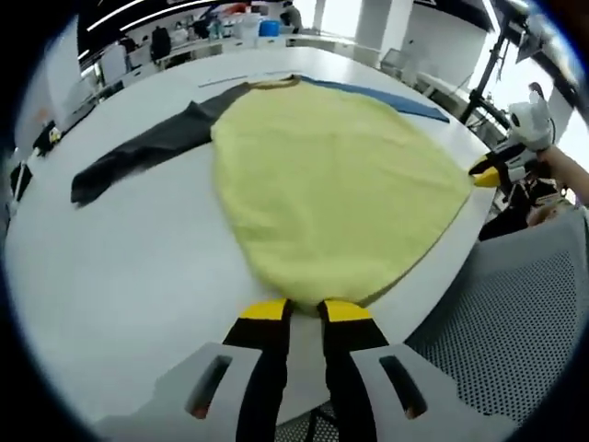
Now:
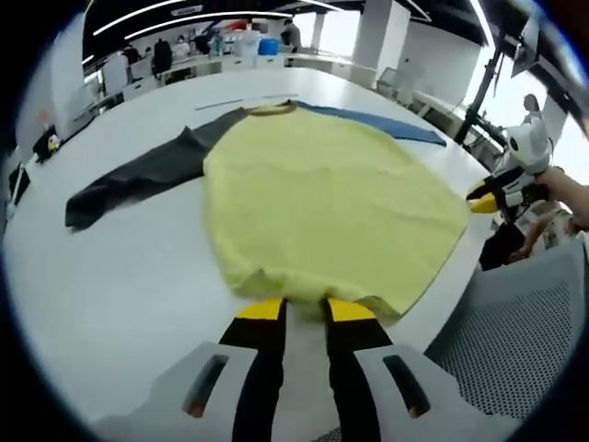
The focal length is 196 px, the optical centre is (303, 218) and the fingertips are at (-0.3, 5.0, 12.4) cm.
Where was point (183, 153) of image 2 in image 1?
[190, 123]
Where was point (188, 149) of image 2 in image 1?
[194, 120]
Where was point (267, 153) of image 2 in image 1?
[273, 120]
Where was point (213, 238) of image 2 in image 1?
[224, 200]
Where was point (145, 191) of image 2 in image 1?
[152, 160]
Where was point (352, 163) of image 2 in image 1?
[357, 130]
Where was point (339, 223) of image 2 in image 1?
[346, 182]
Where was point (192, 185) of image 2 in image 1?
[200, 151]
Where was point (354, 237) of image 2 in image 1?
[362, 194]
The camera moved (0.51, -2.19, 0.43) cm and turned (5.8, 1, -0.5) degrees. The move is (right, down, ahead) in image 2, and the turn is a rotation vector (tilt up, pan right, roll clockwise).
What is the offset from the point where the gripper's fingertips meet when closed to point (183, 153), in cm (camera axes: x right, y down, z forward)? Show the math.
Same point in image 1: (190, 123)
Lens distortion: too large to triangulate
Estimated depth ≈ 24.1 cm
Right of the camera ≈ -17.9 cm
Down from the camera ≈ -9.7 cm
Offset = (right, down, depth) − fingertips = (-17.9, -9.7, 24.1) − (-0.3, 5.0, 12.4) = (-17.6, -14.7, 11.7) cm
Between the fingers? no
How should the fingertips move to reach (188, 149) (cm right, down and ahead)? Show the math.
Same point in image 1: (194, 120)
Lens distortion: too large to triangulate
Estimated depth ≈ 24.6 cm
Right of the camera ≈ -17.4 cm
Down from the camera ≈ -10.4 cm
Offset = (right, down, depth) − fingertips = (-17.4, -10.4, 24.6) − (-0.3, 5.0, 12.4) = (-17.1, -15.4, 12.2) cm
Between the fingers? no
